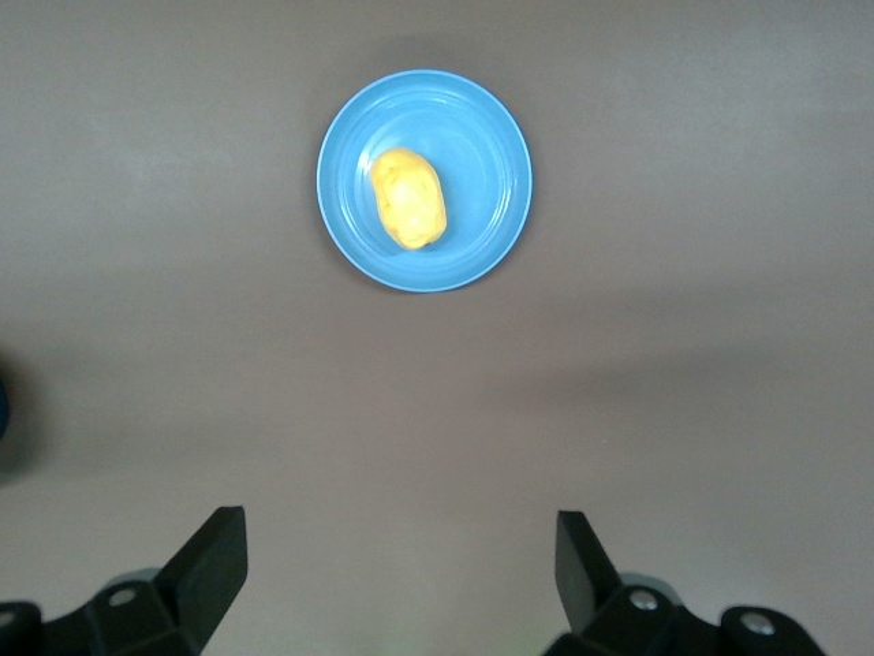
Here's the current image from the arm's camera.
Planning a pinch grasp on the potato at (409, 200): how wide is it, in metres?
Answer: Around 0.059 m
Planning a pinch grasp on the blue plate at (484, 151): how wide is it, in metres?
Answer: Around 0.201 m
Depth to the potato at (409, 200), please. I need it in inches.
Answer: Around 18.2 in
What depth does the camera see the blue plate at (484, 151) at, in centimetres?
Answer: Around 49.8 cm
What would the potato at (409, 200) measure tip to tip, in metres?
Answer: Around 0.090 m
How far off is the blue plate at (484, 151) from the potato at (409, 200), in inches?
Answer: Around 3.8 in
